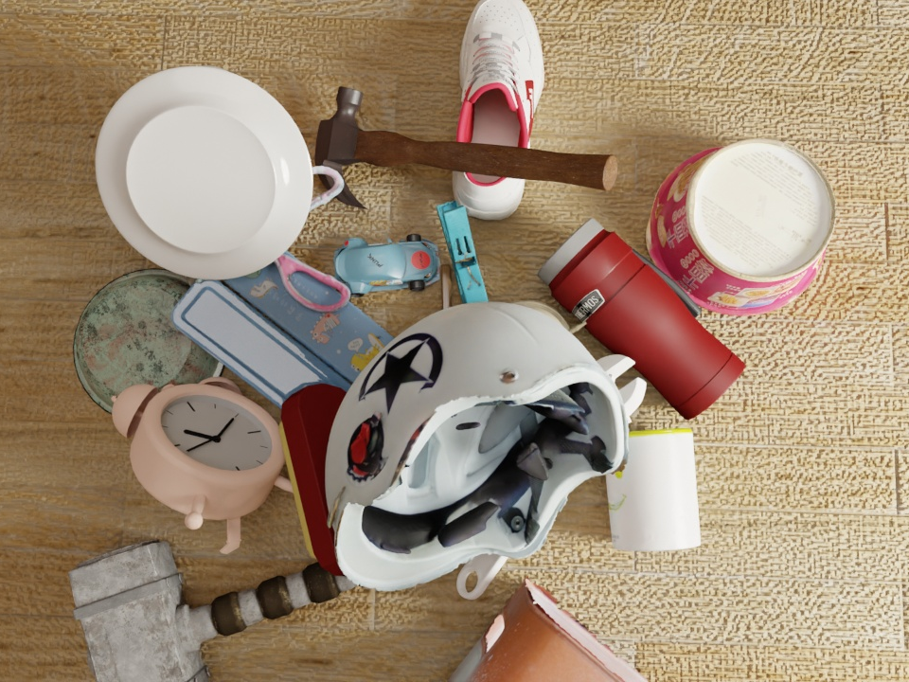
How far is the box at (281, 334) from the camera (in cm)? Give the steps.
Opposite edges: (205, 280), (345, 389)
Real span parallel to the image plane ≈ 17.1 cm
Span in pixels = sqrt((345 - 205)^2 + (389 - 280)^2) = 177 px
Focal length ≈ 870 px
Depth = focal length * real span / span in pixels = 870 * 17.1 / 177 = 84.1 cm
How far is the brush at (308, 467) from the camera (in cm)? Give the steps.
Opposite edges: (325, 383), (322, 567)
Real span parallel to the image plane ≈ 16.6 cm
Span in pixels = sqrt((325 - 322)^2 + (567 - 383)^2) = 184 px
Depth = focal length * real span / span in pixels = 870 * 16.6 / 184 = 78.5 cm
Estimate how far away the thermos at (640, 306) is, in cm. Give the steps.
Opposite edges: (564, 243), (724, 393)
Real span parallel to the image plane ≈ 21.0 cm
Span in pixels = sqrt((724 - 564)^2 + (393 - 243)^2) = 219 px
Depth = focal length * real span / span in pixels = 870 * 21.0 / 219 = 83.4 cm
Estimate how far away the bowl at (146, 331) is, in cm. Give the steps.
Opposite edges: (89, 397), (212, 356)
Real span parallel to the image plane ≈ 12.8 cm
Span in pixels = sqrt((212 - 89)^2 + (397 - 356)^2) = 130 px
Depth = focal length * real span / span in pixels = 870 * 12.8 / 130 = 85.7 cm
